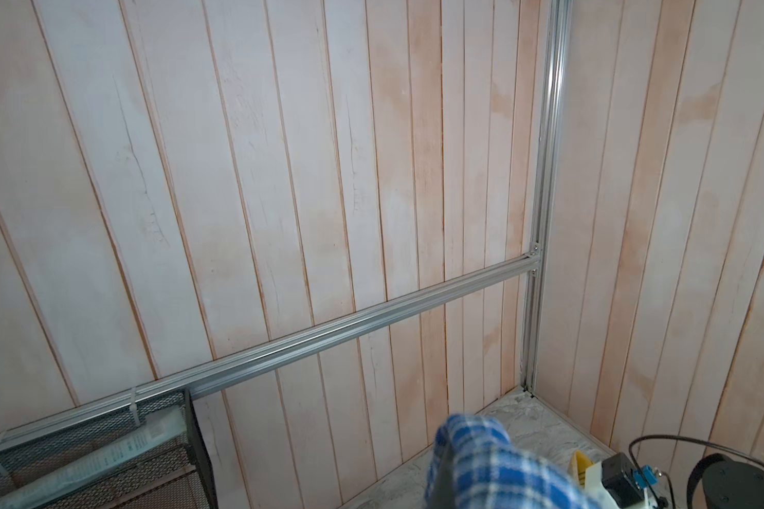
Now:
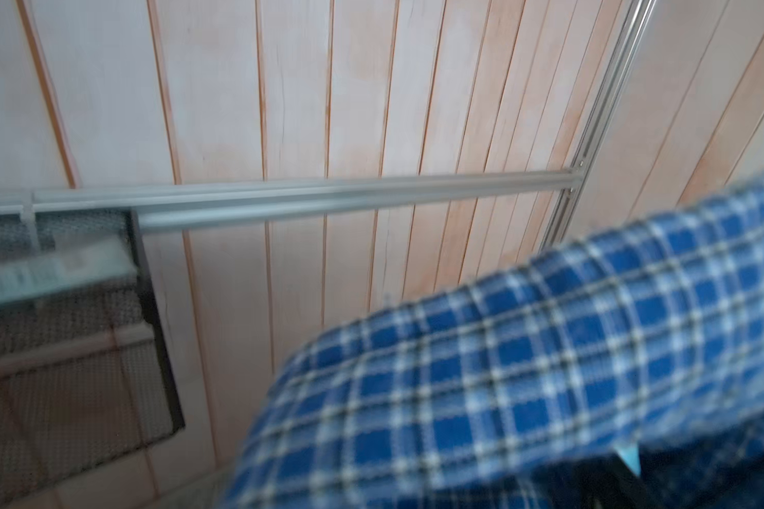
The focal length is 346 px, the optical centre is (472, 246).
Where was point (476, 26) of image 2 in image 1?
[407, 191]
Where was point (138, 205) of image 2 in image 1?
[192, 382]
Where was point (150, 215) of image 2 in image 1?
[198, 387]
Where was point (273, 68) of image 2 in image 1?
[265, 271]
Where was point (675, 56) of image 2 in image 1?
[585, 155]
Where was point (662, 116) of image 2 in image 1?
[588, 202]
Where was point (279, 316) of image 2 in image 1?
[295, 430]
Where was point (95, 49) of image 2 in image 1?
[164, 300]
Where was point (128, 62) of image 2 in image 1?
[182, 300]
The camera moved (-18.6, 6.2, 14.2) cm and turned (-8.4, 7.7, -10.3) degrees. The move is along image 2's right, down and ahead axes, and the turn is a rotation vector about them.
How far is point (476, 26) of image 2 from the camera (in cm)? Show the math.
Match in image 1: (407, 191)
Lens distortion: small, but non-square pixels can throw off triangulation
Depth ≈ 46.7 cm
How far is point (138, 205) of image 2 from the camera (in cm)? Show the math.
Match in image 1: (192, 382)
Lens distortion: small, but non-square pixels can throw off triangulation
Depth ≈ 28.5 cm
